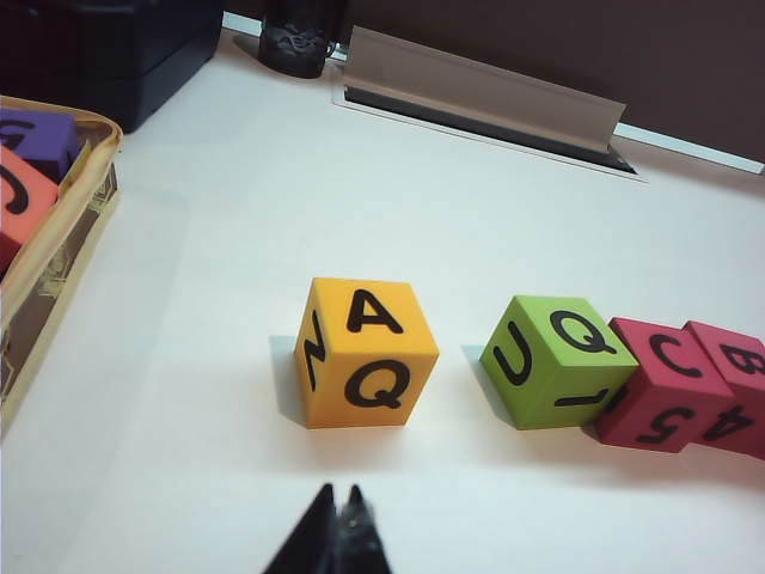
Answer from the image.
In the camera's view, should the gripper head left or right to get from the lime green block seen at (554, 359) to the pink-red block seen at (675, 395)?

right

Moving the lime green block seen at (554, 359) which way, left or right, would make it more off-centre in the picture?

right

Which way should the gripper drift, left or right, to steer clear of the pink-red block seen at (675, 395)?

left

